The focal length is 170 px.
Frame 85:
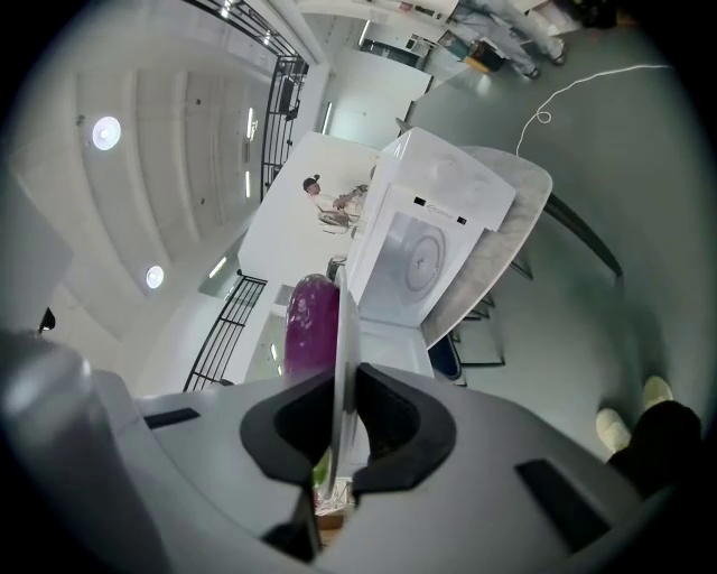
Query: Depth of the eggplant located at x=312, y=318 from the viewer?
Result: 0.1 m
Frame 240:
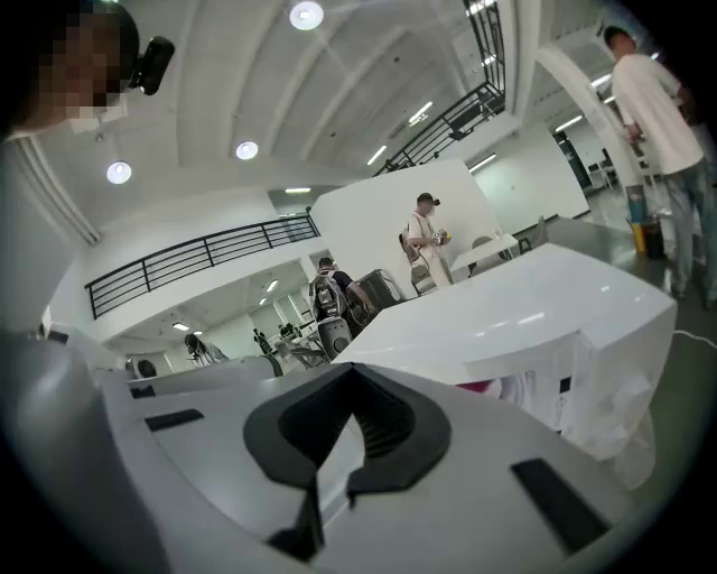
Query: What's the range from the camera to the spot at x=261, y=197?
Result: 3.5 m
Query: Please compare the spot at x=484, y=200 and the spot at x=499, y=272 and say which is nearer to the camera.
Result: the spot at x=499, y=272
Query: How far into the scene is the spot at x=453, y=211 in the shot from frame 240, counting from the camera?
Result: 2.3 m
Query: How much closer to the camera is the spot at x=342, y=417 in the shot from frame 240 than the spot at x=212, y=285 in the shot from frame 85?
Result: 3.5 m
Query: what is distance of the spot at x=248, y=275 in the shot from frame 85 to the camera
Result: 4.0 m
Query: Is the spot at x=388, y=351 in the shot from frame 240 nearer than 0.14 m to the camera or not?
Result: no
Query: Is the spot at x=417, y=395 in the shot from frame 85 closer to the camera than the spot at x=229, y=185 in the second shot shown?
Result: yes
